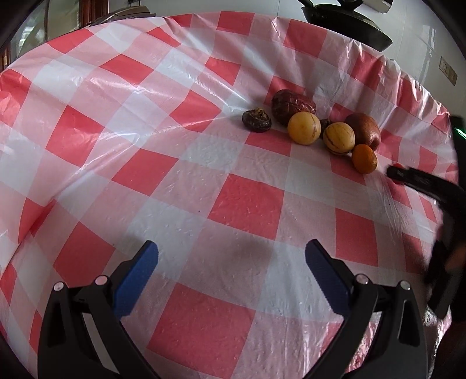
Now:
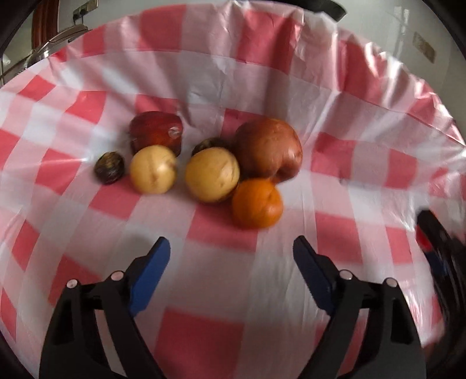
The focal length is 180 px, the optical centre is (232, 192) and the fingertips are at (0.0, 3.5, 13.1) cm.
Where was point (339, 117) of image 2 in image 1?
[394, 121]
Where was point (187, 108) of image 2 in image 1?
[312, 96]
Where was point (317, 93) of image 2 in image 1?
[387, 105]
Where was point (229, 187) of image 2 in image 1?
[352, 146]
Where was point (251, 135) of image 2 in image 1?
[359, 120]
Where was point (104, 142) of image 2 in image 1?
[240, 102]
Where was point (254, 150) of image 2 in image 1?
[363, 128]
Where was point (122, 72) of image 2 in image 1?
[263, 55]
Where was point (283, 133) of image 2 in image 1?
[374, 123]
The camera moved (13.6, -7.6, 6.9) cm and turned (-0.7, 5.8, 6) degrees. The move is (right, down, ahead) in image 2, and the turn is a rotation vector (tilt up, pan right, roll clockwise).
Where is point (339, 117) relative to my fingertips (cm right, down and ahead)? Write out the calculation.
Match in image 1: (394, 121)
Lens distortion: too large to triangulate
Depth by eye ≈ 15.4 cm
Right of the camera ≈ 11.3 cm
Down from the camera ≈ -7.9 cm
Offset = (right, down, depth) - fingertips = (11.3, -7.9, 15.4) - (0.0, 3.5, 13.1) = (11.3, -11.4, 2.3) cm
Would the fingertips close on that exact spot? no
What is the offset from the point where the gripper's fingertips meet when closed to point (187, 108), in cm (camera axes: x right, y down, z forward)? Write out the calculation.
Match in image 1: (312, 96)
Lens distortion: too large to triangulate
Depth by eye ≈ 17.9 cm
Right of the camera ≈ -4.9 cm
Down from the camera ≈ -9.2 cm
Offset = (right, down, depth) - fingertips = (-4.9, -9.2, 17.9) - (0.0, 3.5, 13.1) = (-4.9, -12.7, 4.8) cm
Would the fingertips close on that exact spot? no
